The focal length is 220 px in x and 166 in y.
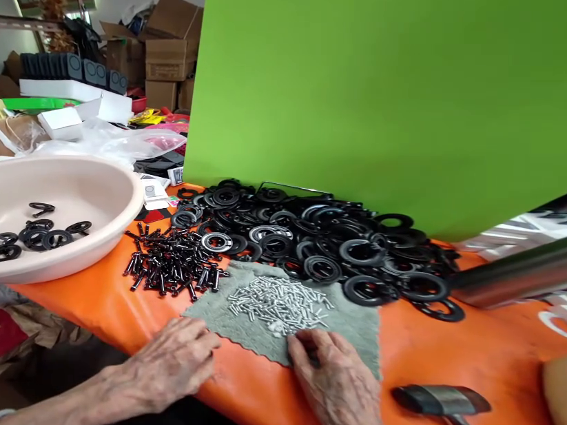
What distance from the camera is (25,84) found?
453 millimetres

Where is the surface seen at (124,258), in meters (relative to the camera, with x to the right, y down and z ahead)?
(-0.262, 0.114, 0.328)

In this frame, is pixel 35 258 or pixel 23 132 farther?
pixel 23 132

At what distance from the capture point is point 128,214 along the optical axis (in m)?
0.256

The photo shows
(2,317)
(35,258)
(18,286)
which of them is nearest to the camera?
(35,258)

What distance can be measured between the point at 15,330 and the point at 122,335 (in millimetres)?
487

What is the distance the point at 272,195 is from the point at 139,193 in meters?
0.325

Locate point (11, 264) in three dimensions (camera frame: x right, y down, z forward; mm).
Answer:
(-263, 73, 122)

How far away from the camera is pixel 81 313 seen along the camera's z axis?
0.215 meters

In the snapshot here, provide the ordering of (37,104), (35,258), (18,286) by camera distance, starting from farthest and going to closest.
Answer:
1. (37,104)
2. (18,286)
3. (35,258)

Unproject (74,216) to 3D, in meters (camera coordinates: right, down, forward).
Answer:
(-0.471, 0.003, 0.383)

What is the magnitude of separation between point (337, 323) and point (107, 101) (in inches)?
41.23

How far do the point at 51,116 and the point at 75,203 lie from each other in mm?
299

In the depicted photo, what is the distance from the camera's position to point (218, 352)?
0.897 feet

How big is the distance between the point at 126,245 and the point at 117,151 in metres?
0.312

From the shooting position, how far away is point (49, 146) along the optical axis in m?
0.375

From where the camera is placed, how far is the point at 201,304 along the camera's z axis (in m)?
0.318

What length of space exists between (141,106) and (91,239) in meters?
1.093

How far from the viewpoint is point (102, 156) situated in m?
0.406

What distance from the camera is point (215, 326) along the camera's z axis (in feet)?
0.987

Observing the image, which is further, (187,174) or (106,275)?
(187,174)

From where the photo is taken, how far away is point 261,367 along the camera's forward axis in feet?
0.945

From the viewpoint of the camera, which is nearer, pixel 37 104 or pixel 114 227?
pixel 114 227
